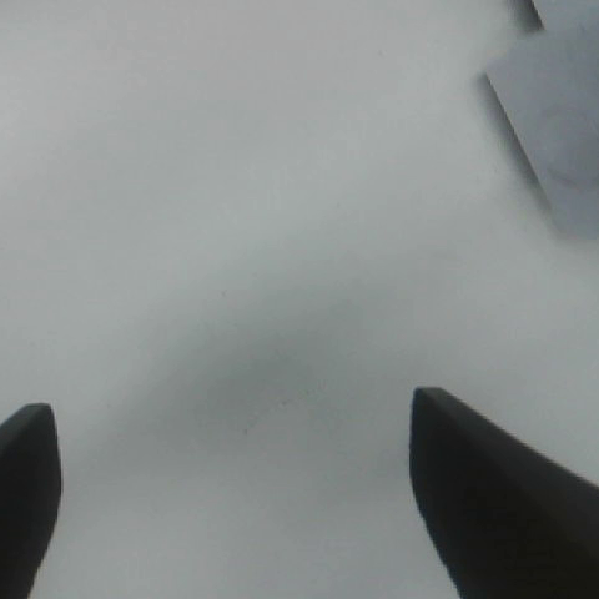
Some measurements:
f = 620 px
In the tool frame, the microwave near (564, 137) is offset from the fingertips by 13.1 centimeters to the right, 4.1 centimeters up and 15.3 centimeters forward.
